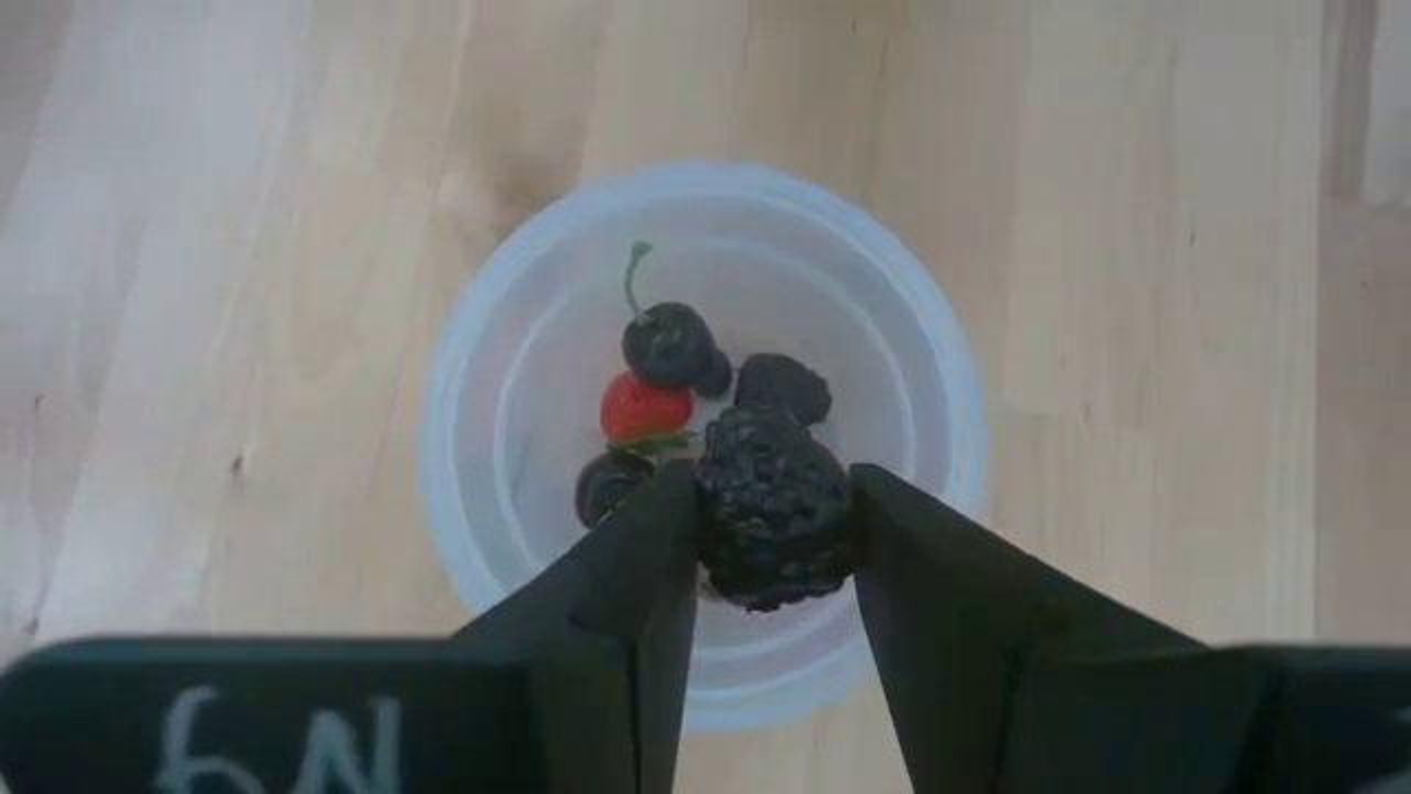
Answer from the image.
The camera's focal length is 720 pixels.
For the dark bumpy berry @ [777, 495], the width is 19 mm.
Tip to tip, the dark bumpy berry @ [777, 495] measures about 28 mm.
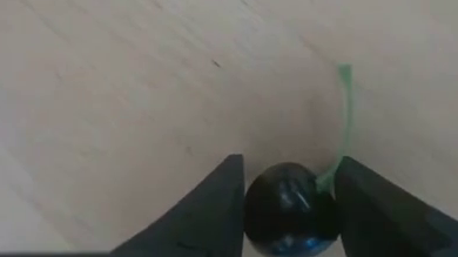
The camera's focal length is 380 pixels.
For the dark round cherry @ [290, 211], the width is 24 mm.
